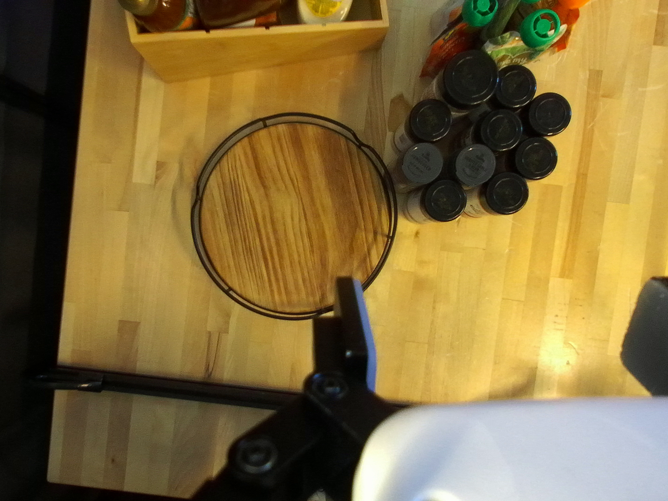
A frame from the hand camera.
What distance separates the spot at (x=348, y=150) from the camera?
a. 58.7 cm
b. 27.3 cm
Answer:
a
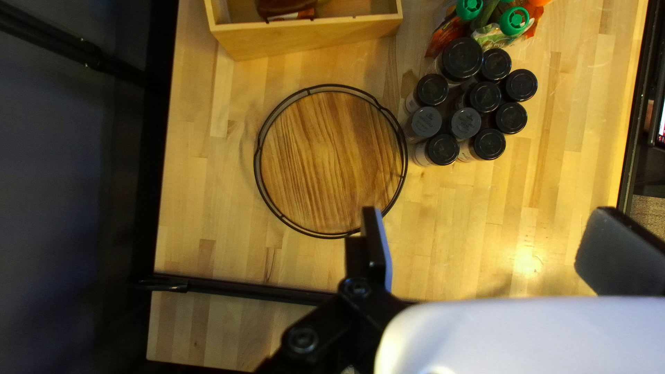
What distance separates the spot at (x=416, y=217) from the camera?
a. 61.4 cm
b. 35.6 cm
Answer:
a
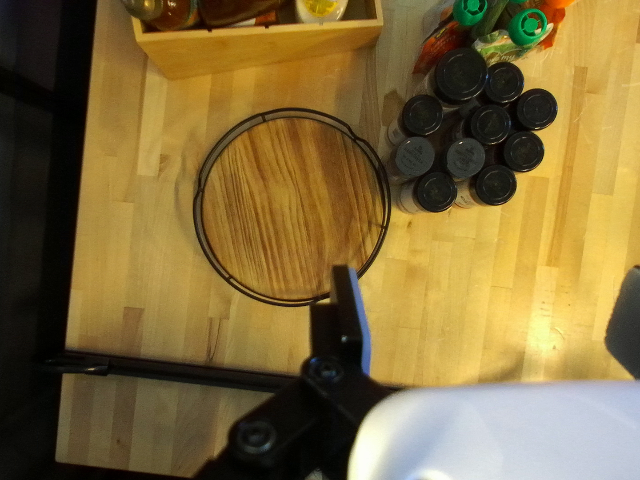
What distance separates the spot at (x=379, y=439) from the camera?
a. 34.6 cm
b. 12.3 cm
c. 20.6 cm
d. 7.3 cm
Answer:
d
